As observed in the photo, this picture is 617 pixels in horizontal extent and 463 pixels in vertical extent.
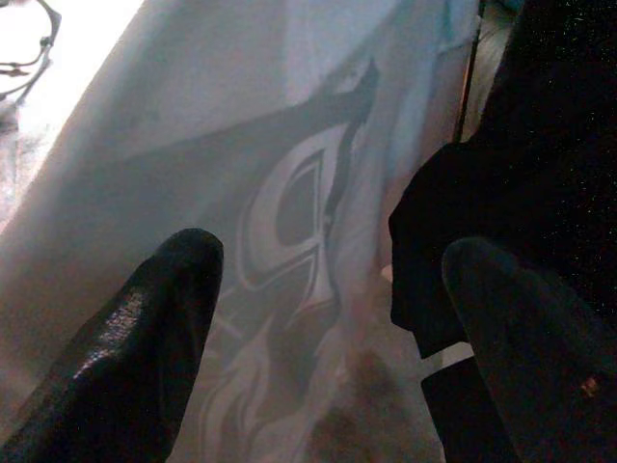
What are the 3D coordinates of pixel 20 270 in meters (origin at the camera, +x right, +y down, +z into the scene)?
(-0.058, 0.008, 0.077)

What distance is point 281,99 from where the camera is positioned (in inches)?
5.25

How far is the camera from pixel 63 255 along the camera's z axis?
0.082 metres

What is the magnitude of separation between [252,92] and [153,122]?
3.7cm

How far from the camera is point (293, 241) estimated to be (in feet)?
0.635

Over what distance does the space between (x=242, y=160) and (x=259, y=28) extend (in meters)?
0.039

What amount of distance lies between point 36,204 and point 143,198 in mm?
22

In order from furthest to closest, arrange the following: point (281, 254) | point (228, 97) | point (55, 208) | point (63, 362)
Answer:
1. point (281, 254)
2. point (228, 97)
3. point (55, 208)
4. point (63, 362)

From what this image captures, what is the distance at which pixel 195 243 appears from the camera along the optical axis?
86 millimetres

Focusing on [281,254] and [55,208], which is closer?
[55,208]

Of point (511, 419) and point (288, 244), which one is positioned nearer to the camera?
point (511, 419)

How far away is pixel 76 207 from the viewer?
0.081 metres

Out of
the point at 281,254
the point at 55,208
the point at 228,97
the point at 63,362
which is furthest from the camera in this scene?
the point at 281,254

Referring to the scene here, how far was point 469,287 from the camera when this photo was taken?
93mm

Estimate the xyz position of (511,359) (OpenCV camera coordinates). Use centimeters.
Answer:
(3.8, 2.5, 7.4)

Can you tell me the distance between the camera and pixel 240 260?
0.158 meters

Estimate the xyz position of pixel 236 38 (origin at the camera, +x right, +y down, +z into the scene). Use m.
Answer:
(-0.021, -0.051, 0.104)

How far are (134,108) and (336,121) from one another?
11.4 cm

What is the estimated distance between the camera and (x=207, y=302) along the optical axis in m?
0.087

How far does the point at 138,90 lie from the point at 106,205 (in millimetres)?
26

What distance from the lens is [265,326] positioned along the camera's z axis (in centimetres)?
20.1

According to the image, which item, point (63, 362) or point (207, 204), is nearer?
point (63, 362)

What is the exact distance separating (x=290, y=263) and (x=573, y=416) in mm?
150
